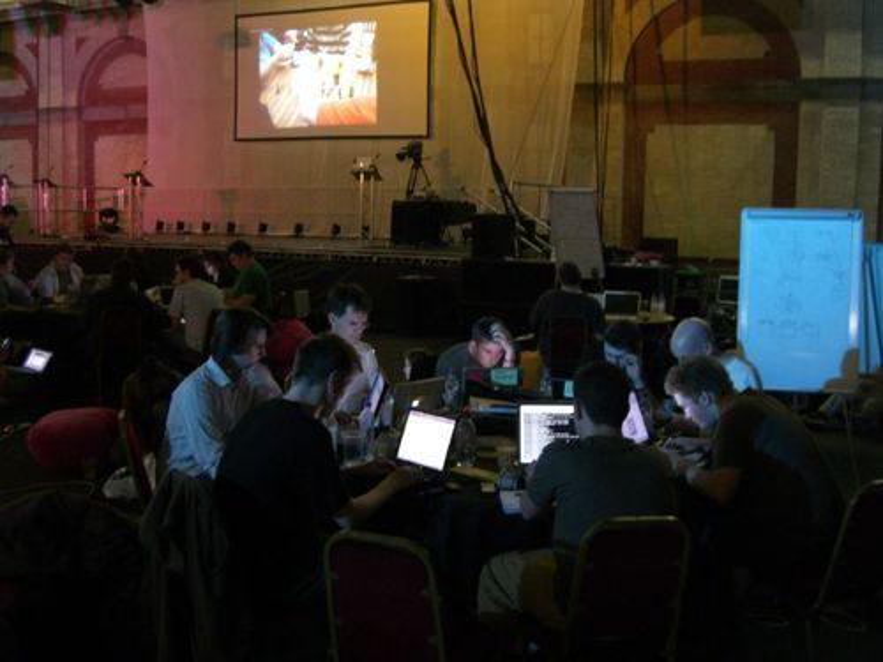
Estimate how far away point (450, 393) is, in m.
4.801
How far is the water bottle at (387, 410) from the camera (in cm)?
442.7
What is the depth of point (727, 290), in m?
9.970
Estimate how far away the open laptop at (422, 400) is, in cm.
439.0
